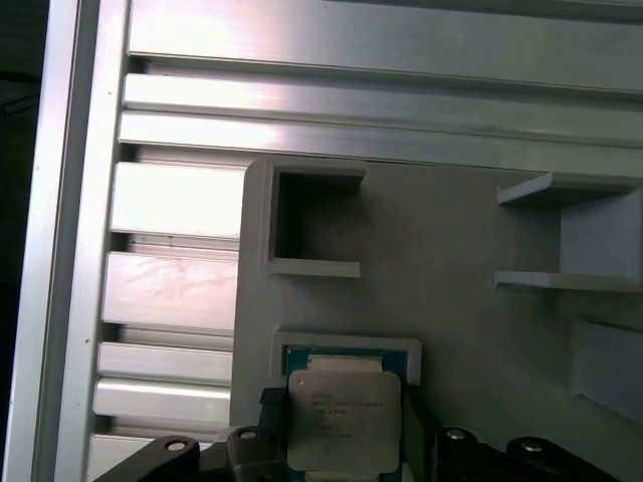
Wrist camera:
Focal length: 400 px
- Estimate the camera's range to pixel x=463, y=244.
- 16.8cm.
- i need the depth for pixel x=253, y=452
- 10.0cm.
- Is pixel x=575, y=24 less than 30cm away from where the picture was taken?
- Yes.
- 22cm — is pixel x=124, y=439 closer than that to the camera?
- Yes.
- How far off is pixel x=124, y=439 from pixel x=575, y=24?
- 27.2cm.
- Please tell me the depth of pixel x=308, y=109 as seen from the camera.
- 17.7cm.
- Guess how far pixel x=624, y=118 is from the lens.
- 17.7cm.
